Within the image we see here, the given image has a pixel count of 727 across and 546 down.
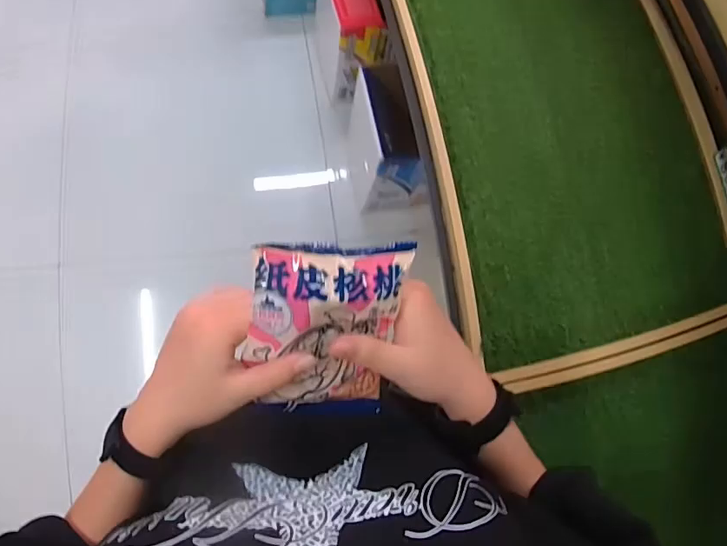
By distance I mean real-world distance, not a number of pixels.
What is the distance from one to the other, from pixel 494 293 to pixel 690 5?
526 mm

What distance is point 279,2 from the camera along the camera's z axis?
1.491 metres

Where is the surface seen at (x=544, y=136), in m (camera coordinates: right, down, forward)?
(0.340, -0.230, 0.918)

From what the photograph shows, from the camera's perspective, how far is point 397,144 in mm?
1223

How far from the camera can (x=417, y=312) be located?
0.335m

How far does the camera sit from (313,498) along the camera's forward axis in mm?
296

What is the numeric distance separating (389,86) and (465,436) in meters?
0.968

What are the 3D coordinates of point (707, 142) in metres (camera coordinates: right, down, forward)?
(0.705, -0.210, 0.883)

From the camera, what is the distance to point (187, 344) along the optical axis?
12.65 inches

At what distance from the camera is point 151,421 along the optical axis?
317 mm

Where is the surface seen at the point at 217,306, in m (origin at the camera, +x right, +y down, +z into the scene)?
(-0.089, 0.022, 0.323)

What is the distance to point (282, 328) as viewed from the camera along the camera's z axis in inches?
11.97

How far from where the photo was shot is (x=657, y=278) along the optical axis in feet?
2.888

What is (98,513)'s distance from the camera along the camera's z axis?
325 mm
